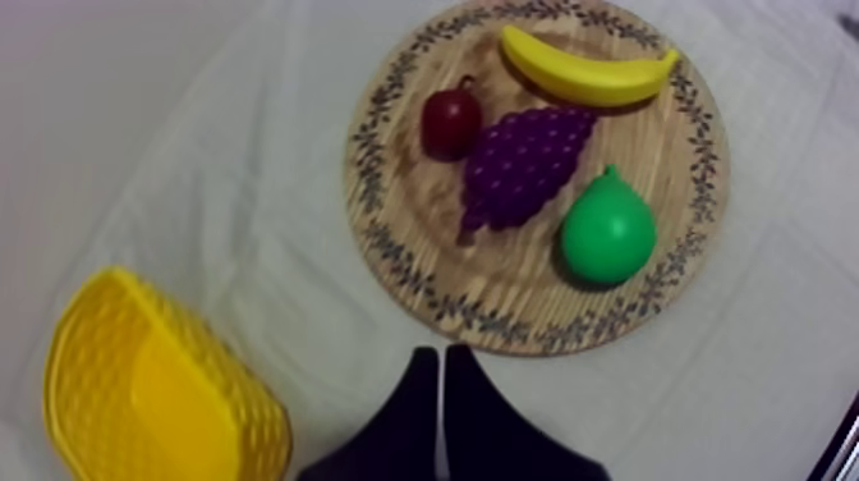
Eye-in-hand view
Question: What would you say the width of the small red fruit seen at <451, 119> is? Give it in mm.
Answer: 47mm

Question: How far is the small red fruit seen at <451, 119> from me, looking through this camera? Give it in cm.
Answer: 38.2cm

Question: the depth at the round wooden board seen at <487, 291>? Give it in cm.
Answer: 38.7cm

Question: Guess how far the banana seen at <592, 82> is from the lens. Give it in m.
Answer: 0.372m

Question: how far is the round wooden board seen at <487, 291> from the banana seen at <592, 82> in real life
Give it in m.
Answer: 0.190m

